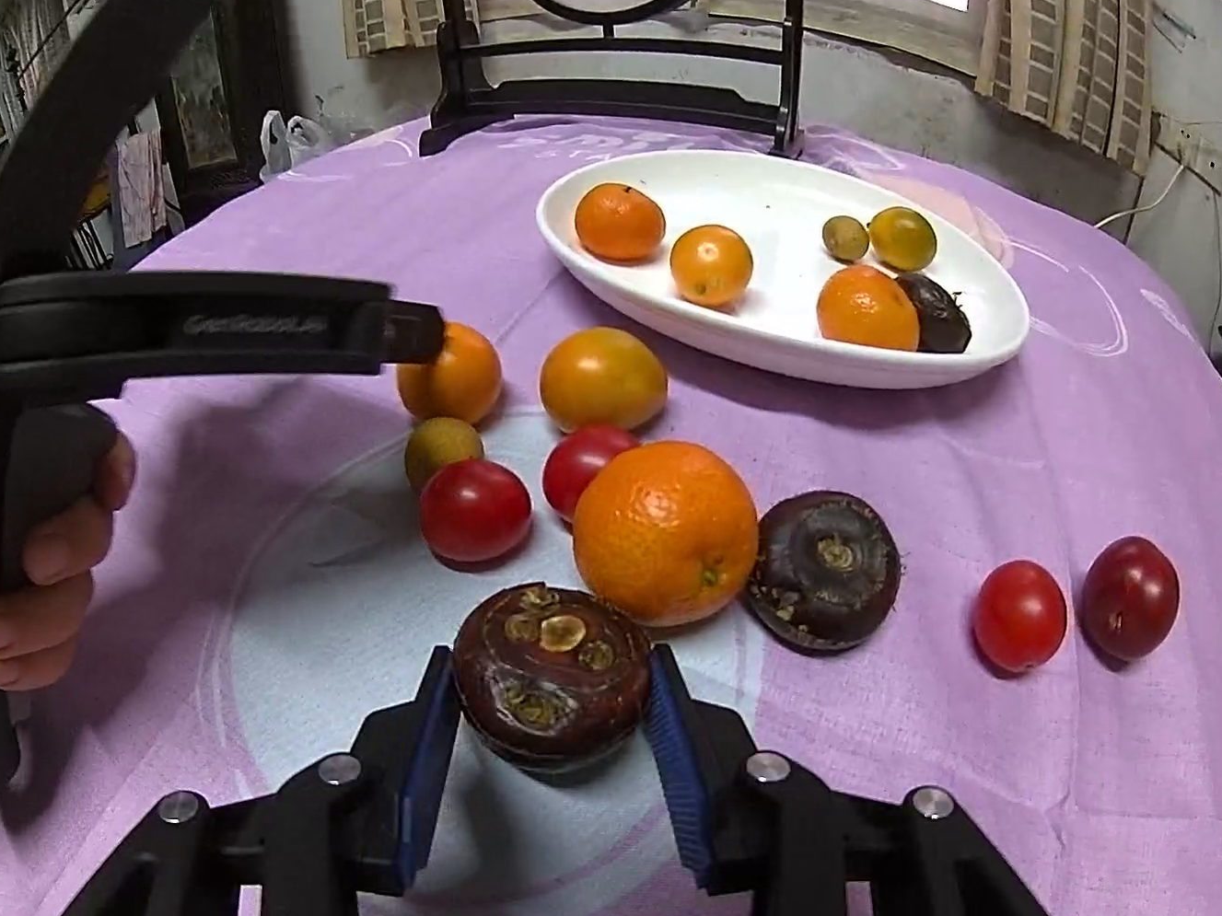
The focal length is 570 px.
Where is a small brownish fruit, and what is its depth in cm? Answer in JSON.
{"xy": [442, 449], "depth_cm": 16.7}
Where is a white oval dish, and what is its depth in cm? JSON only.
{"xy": [785, 351], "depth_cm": 16.9}
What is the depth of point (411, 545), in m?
0.17
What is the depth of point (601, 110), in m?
0.44
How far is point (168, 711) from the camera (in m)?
0.13
